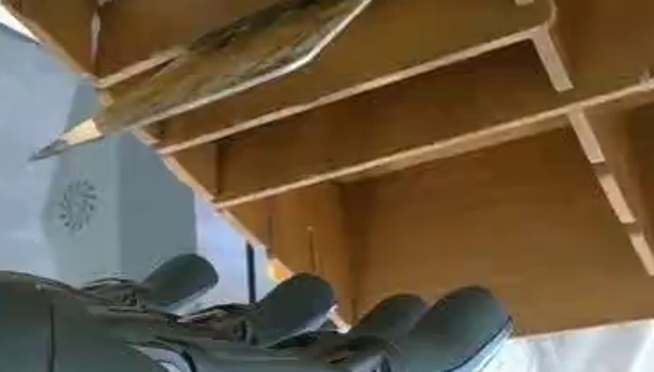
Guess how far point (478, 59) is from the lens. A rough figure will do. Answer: Looks like 19 cm.
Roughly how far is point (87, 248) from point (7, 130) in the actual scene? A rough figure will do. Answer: Approximately 119 cm.
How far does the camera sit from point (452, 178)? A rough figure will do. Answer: It's roughly 27 cm from the lens.
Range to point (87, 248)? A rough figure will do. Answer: Roughly 128 cm.
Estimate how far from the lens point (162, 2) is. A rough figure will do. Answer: 18 cm.
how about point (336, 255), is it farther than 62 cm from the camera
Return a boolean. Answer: false
